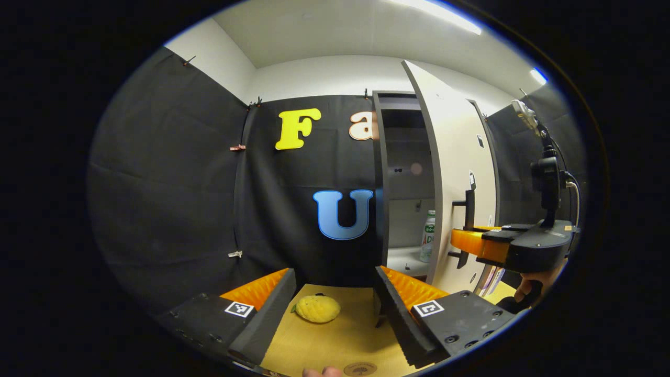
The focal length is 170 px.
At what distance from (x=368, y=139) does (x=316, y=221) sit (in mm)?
597

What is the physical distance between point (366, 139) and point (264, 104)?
0.774 m

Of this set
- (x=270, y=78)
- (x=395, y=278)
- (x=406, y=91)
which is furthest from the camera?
(x=270, y=78)

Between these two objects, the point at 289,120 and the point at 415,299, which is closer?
the point at 415,299

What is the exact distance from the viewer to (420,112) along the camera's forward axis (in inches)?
17.97

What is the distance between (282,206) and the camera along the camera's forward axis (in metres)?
0.897

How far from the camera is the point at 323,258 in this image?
85.5cm

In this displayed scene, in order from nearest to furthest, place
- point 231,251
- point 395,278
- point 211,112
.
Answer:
1. point 395,278
2. point 211,112
3. point 231,251

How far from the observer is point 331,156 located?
2.964ft

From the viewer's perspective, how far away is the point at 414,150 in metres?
0.676

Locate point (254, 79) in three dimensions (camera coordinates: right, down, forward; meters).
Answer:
(-0.704, -1.115, 1.046)

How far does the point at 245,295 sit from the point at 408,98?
0.631 metres

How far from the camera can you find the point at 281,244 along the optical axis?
34.73 inches

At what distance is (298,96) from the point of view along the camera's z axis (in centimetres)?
98.9

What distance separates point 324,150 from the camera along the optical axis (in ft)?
2.989

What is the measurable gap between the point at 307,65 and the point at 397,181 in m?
1.288

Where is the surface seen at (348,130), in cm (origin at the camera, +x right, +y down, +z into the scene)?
(8.7, -40.1, 91.8)

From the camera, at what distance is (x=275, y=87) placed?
101.3cm

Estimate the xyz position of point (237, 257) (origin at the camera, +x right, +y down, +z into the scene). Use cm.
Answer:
(-57.5, 45.6, 81.4)

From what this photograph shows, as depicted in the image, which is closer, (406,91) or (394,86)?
(406,91)

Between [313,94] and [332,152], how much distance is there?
53.6cm

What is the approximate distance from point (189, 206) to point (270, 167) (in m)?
0.523

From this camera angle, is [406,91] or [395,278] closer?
[395,278]
